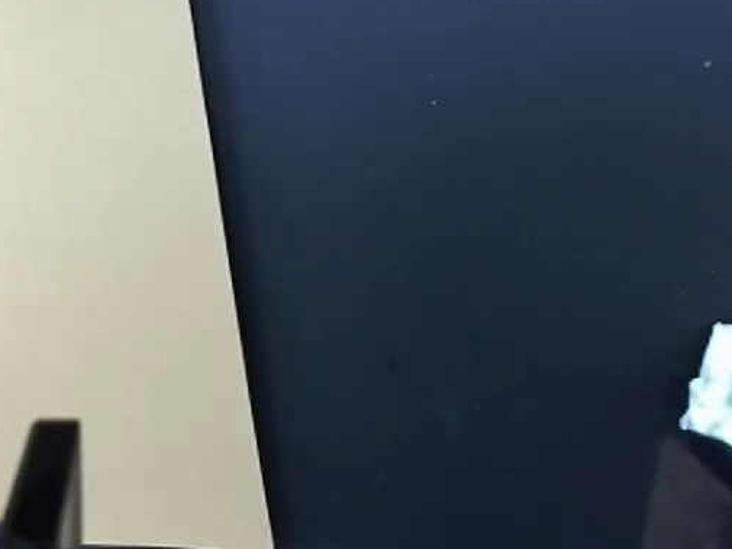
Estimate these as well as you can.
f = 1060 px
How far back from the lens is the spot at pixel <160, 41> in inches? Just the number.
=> 21
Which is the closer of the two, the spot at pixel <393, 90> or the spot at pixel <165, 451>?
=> spot at pixel <393, 90>
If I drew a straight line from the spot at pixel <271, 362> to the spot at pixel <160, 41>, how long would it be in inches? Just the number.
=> 8
